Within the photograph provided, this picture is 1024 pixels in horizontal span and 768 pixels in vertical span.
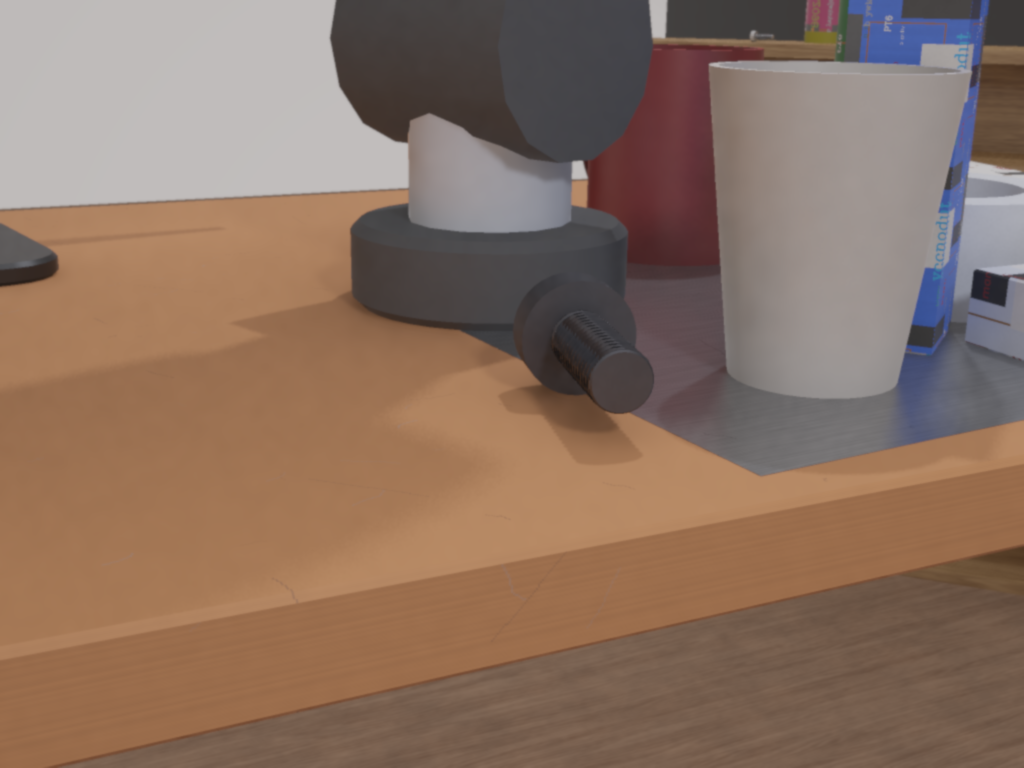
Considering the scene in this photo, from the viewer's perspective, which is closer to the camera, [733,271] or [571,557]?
[571,557]

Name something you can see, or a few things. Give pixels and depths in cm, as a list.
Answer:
- cup [827, 215]: 39.0 cm

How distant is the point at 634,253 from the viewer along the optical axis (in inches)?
24.49

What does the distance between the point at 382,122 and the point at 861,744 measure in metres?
1.04

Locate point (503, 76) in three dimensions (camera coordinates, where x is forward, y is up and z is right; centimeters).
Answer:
(45.5, 11.0, -0.3)

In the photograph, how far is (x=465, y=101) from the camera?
18.67 inches

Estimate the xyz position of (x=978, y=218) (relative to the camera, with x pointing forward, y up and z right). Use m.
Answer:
(0.504, 0.066, 0.186)

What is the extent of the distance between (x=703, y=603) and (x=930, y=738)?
1150mm

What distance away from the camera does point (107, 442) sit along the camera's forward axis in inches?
14.32

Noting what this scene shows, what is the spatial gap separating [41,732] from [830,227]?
26.4 cm

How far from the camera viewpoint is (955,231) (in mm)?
476

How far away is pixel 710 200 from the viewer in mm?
612

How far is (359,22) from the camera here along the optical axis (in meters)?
0.50

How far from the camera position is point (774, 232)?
39.9 cm

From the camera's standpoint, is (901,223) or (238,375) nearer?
(901,223)

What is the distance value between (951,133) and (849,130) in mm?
40

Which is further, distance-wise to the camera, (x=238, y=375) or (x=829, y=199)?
(x=238, y=375)

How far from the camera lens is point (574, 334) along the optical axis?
1.274 feet
